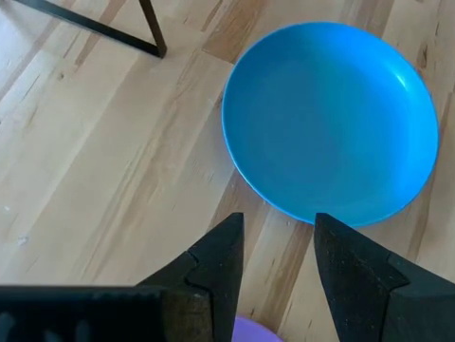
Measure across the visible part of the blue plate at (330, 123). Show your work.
Actual span ~ 19.7 cm
Edges: (222, 114), (437, 132)
Span in the image = sqrt((437 - 222)**2 + (132 - 114)**2) = 216 px
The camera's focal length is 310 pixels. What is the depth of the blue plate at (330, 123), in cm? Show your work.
Distance from the camera = focal length * actual span / span in the image = 310 * 19.7 / 216 = 28.3 cm
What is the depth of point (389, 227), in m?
0.285
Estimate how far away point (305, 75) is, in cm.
31.1
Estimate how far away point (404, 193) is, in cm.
26.9
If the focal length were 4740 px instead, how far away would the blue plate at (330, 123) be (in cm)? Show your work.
Distance from the camera = focal length * actual span / span in the image = 4740 * 19.7 / 216 = 432.3 cm
